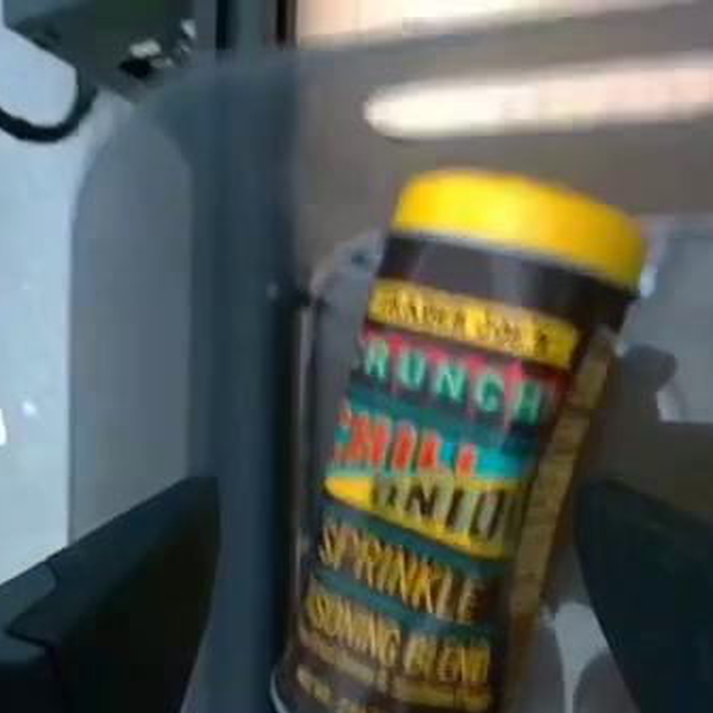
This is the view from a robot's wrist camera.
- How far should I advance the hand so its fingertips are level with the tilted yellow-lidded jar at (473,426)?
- 0.8cm
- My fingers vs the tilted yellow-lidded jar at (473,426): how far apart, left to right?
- right: 1.2cm
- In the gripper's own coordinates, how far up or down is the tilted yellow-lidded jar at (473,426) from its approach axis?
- up: 1.1cm
